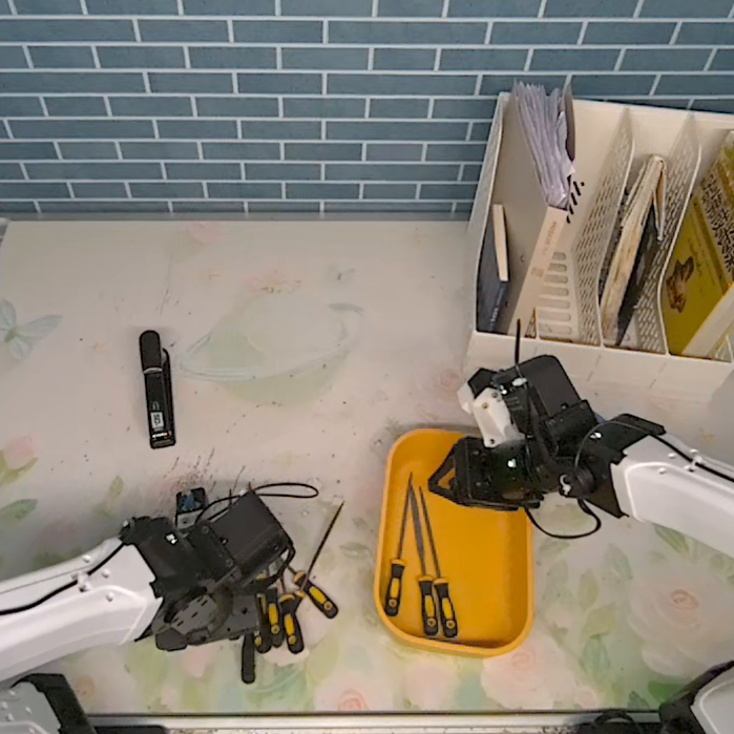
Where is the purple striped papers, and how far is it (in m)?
(546, 112), 0.936 m
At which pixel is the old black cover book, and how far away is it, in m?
(626, 287), 1.035 m
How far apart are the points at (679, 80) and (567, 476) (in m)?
0.68
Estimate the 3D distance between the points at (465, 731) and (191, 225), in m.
0.79
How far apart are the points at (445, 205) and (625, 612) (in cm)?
65.6
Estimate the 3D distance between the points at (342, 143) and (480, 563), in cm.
62.0
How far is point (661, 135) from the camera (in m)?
1.01
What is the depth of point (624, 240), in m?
0.95
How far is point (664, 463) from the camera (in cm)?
60.2
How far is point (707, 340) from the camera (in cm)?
100.2
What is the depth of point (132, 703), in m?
0.79
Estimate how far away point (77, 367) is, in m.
1.06
